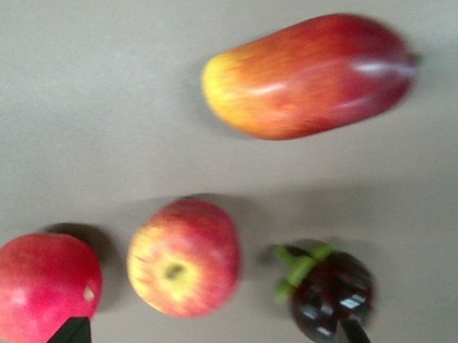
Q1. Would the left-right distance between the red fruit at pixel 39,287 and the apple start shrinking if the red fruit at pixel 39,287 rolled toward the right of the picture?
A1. yes

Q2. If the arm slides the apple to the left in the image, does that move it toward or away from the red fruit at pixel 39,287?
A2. toward

